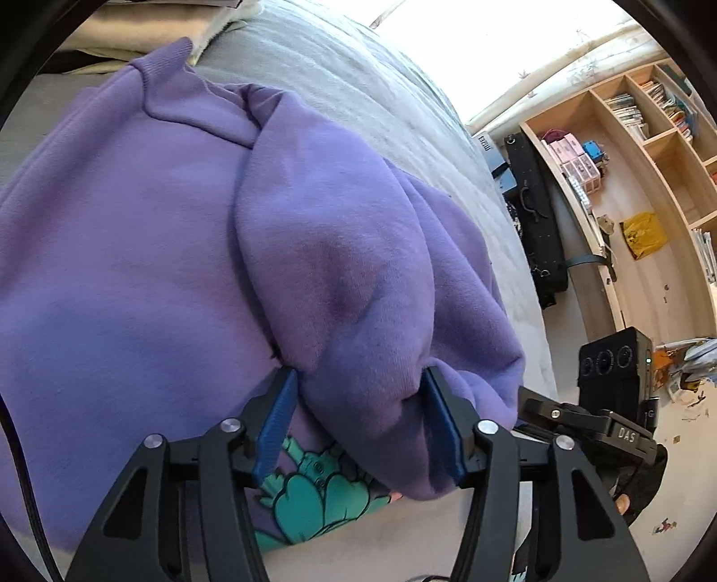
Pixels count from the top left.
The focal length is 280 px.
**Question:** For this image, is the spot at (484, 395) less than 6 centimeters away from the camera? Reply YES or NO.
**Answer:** NO

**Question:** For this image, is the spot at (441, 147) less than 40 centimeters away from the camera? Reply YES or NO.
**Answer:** NO

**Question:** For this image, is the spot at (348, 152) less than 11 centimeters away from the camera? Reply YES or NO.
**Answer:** NO

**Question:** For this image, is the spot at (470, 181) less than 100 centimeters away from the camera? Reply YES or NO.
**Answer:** YES

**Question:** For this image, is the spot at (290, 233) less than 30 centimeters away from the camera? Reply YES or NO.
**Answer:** YES

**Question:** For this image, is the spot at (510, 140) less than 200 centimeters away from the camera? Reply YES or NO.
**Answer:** YES

